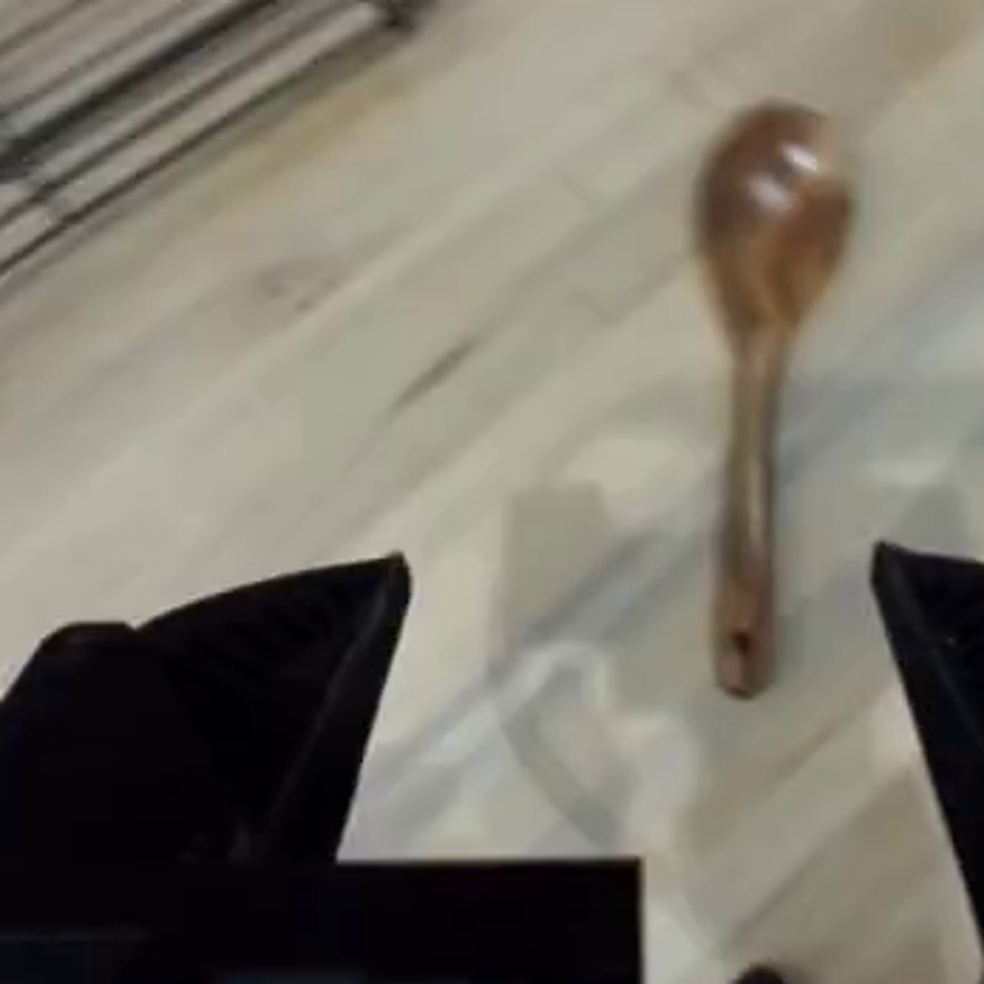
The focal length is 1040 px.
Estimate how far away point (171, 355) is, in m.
0.447
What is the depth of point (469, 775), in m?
0.429
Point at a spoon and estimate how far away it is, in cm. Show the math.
Position in the image: (772, 211)
Endpoints: (774, 103), (774, 662)
Span in the image = 662 − 103 = 559 px
Physical span ≈ 23.7 cm
Distance = focal length × physical span ÷ span in the image = 1040 × 23.7 ÷ 559 = 44.1 cm
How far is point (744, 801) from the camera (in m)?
0.431
